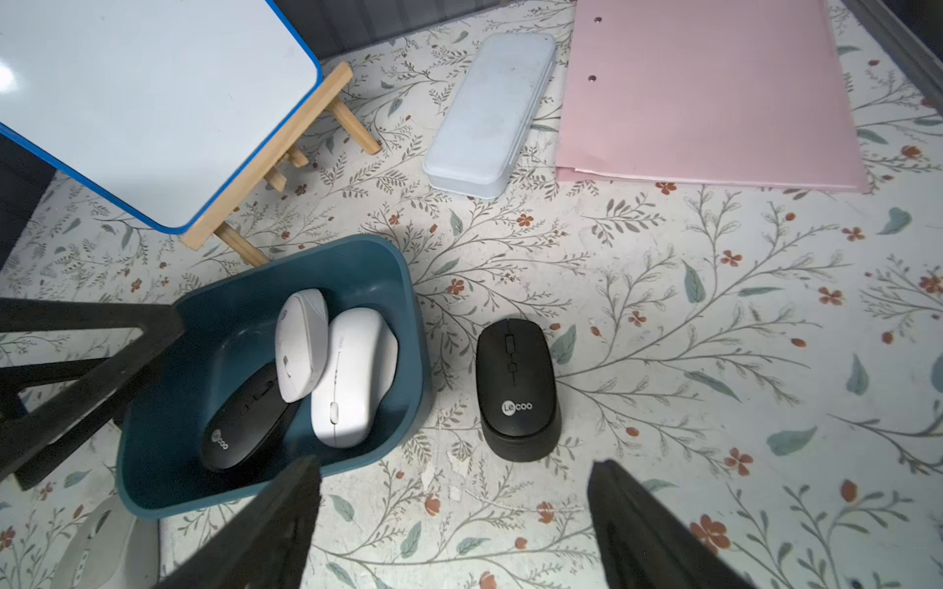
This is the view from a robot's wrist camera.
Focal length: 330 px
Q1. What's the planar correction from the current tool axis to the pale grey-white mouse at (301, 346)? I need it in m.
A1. Go 0.13 m to the left and 0.07 m down.

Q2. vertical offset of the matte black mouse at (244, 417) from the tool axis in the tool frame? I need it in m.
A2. In the tool frame, the vertical correction needed to align with the matte black mouse at (244, 417) is 0.13 m down.

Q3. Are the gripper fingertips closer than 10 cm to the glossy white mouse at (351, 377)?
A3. No

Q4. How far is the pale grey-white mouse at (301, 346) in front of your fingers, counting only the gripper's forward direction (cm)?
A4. About 15 cm along the axis.

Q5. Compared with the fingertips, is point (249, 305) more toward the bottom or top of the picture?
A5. Point (249, 305) is nearer the top of the picture than the fingertips.

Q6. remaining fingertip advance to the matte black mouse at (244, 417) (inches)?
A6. 5 in ahead.

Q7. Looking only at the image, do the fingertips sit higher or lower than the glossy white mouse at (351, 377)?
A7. In the image, the fingertips appear lower than the glossy white mouse at (351, 377).

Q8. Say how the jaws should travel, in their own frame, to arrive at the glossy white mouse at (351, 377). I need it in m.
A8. In the gripper's frame, the offset from the fingertips to the glossy white mouse at (351, 377) is 0.09 m to the left, 0.09 m down and 0.15 m forward.

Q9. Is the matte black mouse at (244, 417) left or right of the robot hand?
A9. Hmm, left.

